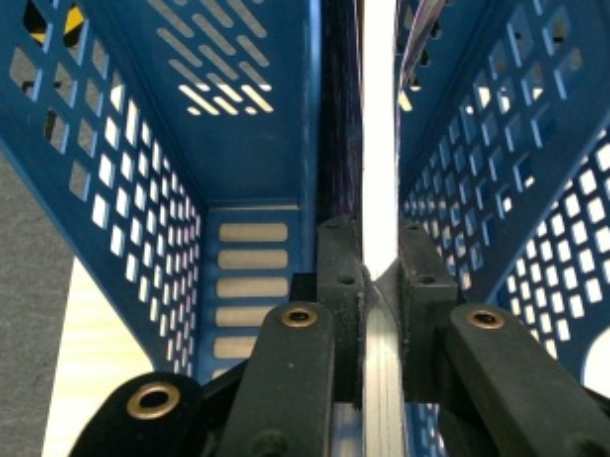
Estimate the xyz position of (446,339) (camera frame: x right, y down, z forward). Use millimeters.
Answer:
(25, 20, 74)

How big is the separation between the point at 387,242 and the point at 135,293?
0.15 metres

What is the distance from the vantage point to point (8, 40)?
0.12 m

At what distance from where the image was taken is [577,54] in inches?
5.38

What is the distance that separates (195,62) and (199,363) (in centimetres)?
22.2

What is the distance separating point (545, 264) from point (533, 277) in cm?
2.2

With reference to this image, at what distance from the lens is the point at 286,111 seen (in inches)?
10.14

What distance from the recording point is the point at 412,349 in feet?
0.26

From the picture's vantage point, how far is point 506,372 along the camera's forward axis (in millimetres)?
59

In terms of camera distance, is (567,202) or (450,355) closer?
(450,355)

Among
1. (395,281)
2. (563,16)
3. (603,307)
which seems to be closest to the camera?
(395,281)

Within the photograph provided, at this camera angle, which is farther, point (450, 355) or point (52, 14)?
point (52, 14)

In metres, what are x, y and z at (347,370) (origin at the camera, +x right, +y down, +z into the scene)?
(0.008, 0.027, 0.081)

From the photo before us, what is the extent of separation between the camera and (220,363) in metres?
0.34

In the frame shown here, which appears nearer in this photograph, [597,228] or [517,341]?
[517,341]

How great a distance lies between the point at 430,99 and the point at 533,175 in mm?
107

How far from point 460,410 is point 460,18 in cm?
18.0

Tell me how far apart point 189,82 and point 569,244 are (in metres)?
0.24

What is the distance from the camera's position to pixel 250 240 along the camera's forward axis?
1.216ft

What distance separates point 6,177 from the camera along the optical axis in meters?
1.09

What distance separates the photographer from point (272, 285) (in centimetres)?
35.7

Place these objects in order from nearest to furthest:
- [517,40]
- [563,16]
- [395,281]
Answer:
1. [395,281]
2. [563,16]
3. [517,40]

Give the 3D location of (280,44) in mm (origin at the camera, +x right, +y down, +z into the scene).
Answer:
(-12, -88, 208)
